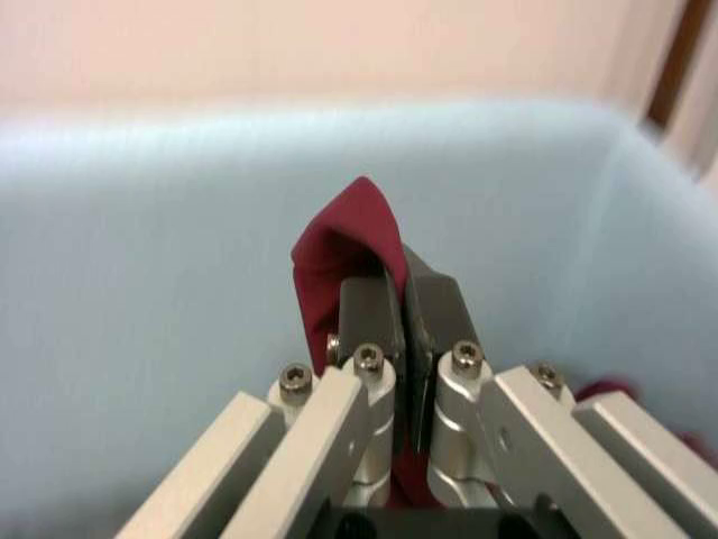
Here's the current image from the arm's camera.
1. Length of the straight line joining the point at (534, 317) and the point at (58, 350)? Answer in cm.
Approximately 73.9 cm.
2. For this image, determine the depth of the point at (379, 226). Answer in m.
Approximately 0.127 m.
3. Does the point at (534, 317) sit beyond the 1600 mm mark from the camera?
No.
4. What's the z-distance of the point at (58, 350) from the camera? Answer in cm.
Approximately 42.6 cm.
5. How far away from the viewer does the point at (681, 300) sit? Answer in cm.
Approximately 54.6 cm.
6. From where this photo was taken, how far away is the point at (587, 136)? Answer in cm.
Approximately 59.1 cm.
